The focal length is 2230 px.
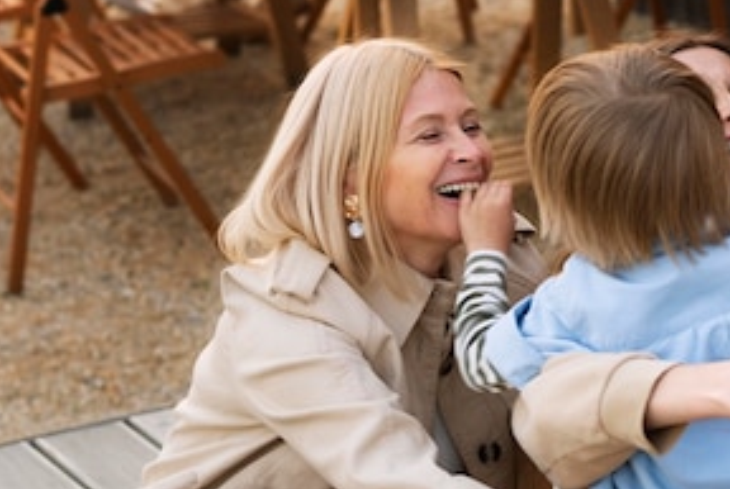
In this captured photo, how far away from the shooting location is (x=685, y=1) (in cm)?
794

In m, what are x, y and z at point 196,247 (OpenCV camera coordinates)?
(-0.46, 0.01, 6.13)

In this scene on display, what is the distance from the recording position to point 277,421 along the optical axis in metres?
2.56

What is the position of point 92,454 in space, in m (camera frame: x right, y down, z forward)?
(-0.49, 0.38, 4.06)

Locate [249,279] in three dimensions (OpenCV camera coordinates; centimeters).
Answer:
(-14, 4, 264)

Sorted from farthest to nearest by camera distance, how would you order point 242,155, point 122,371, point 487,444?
point 242,155, point 122,371, point 487,444

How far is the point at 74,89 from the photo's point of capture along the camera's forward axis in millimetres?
5760

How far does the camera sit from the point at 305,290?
2581mm

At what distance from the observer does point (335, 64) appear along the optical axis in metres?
2.63

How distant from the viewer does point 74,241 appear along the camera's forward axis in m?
6.22

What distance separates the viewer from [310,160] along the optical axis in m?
2.64

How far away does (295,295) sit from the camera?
2.59 meters

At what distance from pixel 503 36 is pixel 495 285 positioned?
557 cm

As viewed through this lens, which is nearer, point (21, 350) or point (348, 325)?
point (348, 325)

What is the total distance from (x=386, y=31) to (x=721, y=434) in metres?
3.22

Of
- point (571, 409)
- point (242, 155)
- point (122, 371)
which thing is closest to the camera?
point (571, 409)

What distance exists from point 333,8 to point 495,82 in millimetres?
1299

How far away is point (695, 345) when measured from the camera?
2311 mm

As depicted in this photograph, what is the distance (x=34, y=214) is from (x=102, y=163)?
47cm

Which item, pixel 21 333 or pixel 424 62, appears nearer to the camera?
pixel 424 62

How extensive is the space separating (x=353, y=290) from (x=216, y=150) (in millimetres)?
4289

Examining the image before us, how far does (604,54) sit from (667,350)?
1.06 ft

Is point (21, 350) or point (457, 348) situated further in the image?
point (21, 350)
